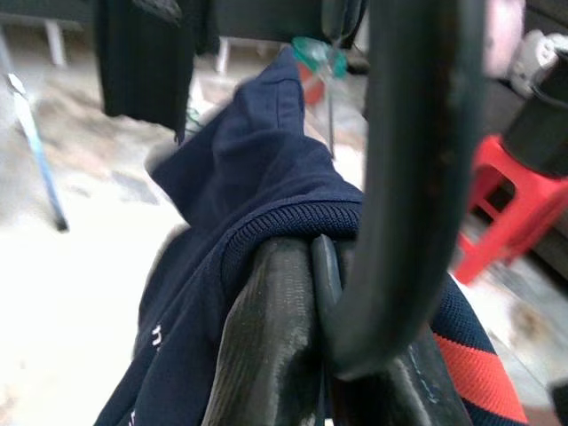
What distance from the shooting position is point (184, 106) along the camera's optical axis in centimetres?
101.2

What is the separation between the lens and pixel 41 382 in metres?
0.689

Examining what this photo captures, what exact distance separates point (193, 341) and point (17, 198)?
1080 mm

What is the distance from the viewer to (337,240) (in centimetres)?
7.8

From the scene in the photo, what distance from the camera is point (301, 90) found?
18.5cm

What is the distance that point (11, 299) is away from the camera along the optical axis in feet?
2.533

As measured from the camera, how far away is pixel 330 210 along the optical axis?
80mm

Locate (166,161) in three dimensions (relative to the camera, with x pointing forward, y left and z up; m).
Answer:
(0.217, 0.075, 0.032)

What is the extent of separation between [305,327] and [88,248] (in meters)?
0.982

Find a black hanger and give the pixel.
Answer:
(417,177)

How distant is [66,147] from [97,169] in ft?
0.423

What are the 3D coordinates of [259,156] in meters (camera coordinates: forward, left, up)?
(0.146, 0.012, 0.023)

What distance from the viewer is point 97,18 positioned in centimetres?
88.9

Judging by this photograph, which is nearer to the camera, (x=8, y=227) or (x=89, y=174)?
(x=8, y=227)

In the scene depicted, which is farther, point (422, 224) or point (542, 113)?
point (542, 113)

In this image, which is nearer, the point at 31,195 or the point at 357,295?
the point at 357,295

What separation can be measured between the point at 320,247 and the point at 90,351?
849 millimetres

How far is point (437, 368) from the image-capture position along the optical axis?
6.4 cm
